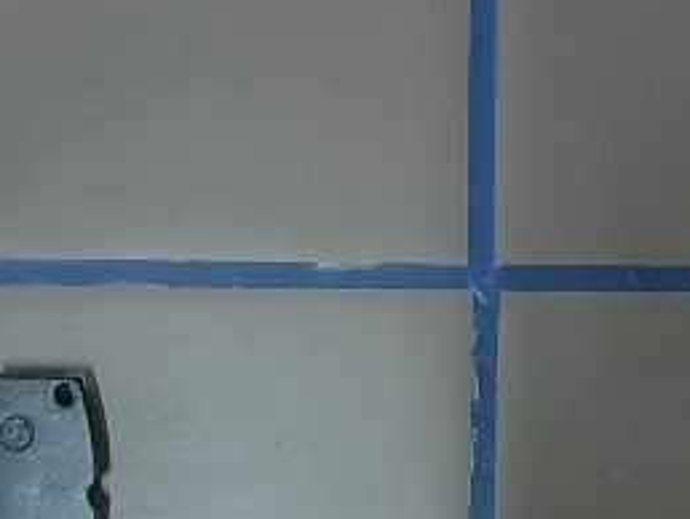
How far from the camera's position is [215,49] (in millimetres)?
474

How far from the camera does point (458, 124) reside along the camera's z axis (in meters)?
0.466

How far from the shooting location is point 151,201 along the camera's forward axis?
0.477 m

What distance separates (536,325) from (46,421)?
0.616 ft

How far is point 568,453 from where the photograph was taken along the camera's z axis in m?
0.463

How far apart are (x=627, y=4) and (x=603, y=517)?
0.192 m

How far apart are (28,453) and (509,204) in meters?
0.204

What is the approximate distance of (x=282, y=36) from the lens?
1.548 feet

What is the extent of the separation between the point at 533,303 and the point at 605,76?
88mm

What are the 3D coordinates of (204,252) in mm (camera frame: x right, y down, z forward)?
(-53, -2, 476)

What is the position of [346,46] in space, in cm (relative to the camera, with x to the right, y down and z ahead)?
(0.1, -7.9, 47.0)

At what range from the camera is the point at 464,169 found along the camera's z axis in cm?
46.6

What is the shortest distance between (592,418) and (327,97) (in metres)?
0.157

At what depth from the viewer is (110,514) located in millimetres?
480

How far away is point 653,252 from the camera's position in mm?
460

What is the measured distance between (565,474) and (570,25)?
6.62 inches

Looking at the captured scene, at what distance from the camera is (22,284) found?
0.482 meters

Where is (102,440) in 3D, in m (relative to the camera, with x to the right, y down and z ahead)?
(-0.092, 0.069, 0.479)
